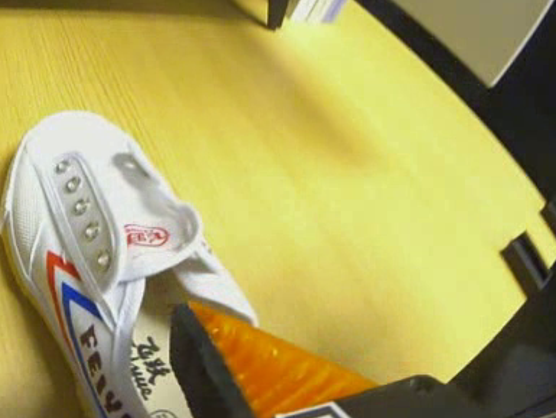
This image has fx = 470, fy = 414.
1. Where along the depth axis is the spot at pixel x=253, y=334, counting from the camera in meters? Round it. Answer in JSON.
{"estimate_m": 0.14}
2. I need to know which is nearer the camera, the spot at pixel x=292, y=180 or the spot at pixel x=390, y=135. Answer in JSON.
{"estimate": "spot at pixel x=292, y=180"}
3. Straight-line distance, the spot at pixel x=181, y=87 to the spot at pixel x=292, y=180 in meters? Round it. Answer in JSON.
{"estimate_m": 0.12}
